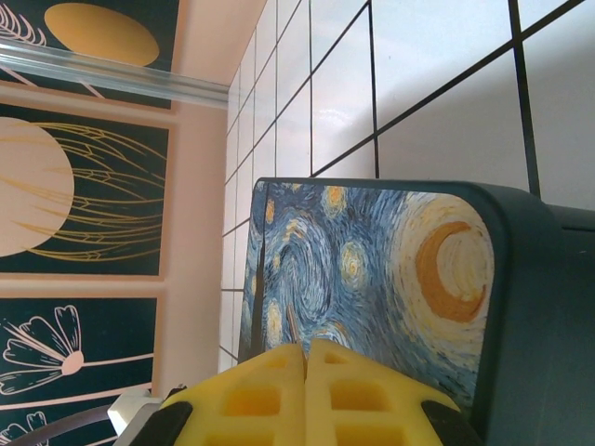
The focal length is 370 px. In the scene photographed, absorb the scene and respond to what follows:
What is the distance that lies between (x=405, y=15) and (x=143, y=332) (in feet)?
2.226

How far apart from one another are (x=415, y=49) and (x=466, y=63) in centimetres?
4.4

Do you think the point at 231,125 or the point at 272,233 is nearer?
the point at 272,233

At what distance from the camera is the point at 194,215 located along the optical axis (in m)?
0.761

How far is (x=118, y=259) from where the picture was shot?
2.289ft

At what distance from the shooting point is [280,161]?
41.0 centimetres

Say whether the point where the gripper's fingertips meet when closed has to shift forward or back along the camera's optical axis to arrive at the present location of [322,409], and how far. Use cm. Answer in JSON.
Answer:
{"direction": "back", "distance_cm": 3.2}

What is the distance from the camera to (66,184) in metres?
0.686

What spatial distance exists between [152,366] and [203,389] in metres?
0.710

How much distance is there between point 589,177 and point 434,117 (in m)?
0.083

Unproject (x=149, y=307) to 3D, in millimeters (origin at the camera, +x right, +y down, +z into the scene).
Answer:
(-284, 154, 703)

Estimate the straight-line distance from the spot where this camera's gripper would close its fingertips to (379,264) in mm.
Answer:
31

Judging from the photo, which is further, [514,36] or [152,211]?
[152,211]

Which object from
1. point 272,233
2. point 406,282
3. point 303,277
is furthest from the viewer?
point 272,233

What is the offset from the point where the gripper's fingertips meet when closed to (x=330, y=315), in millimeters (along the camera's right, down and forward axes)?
(9, -6, 26)

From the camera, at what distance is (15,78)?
67.8 centimetres

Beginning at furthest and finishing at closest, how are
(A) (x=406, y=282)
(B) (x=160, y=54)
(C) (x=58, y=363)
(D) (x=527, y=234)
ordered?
(B) (x=160, y=54) > (C) (x=58, y=363) > (A) (x=406, y=282) > (D) (x=527, y=234)

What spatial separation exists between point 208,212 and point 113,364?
33.7 cm

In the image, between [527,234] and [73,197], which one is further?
[73,197]

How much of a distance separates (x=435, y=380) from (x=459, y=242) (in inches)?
1.11

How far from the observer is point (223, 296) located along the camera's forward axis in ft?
2.156

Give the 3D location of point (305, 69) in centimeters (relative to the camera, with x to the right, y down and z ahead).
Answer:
(0.8, -15.4, 35.8)

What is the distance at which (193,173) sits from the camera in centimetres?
77.5

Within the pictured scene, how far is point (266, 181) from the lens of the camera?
0.635 feet

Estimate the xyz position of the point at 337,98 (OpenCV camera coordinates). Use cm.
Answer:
(3.1, -10.2, 29.0)

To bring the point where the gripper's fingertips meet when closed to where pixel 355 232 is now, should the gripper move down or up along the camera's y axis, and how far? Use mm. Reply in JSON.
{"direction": "up", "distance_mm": 33}

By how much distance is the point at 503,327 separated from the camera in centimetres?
6.1
